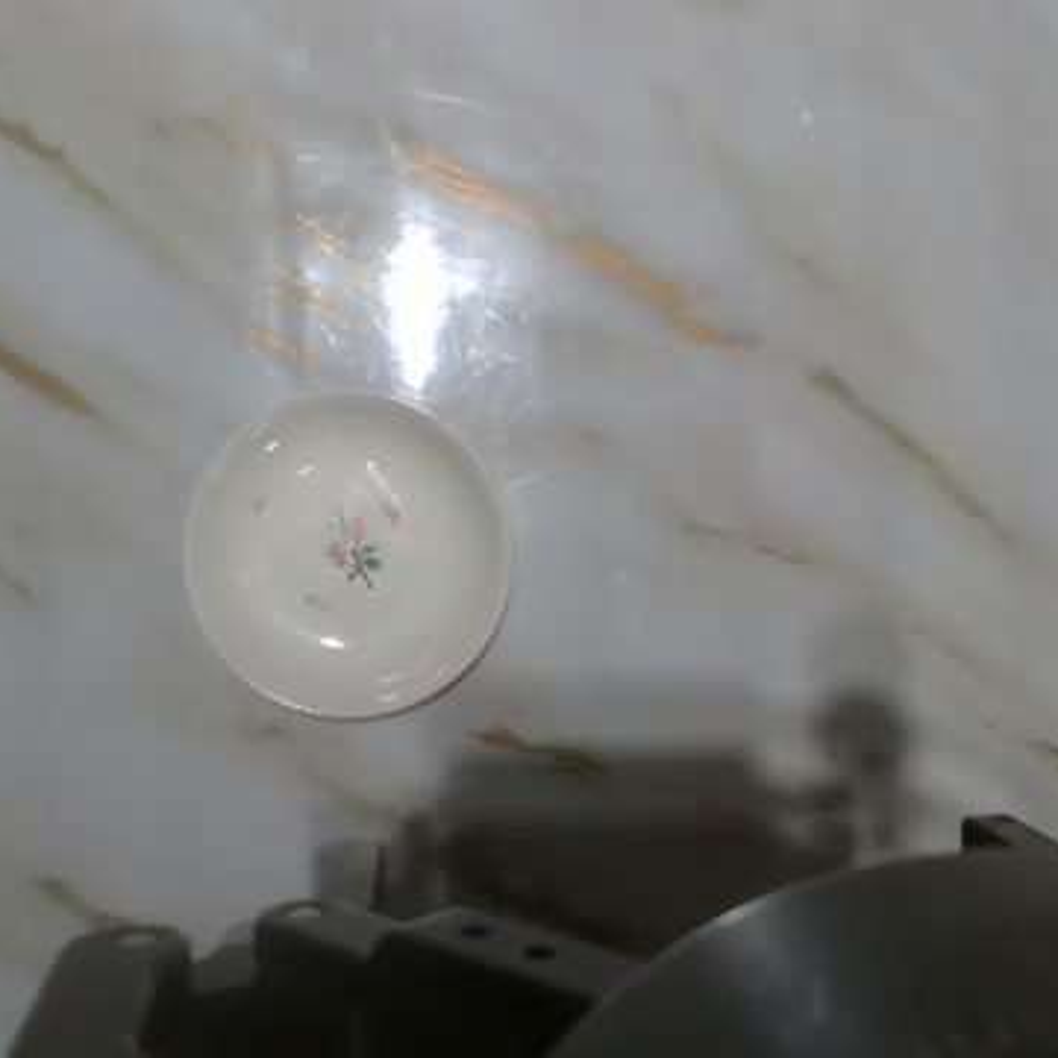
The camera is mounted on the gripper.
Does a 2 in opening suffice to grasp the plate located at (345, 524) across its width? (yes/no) no
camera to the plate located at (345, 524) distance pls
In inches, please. 16.8 in
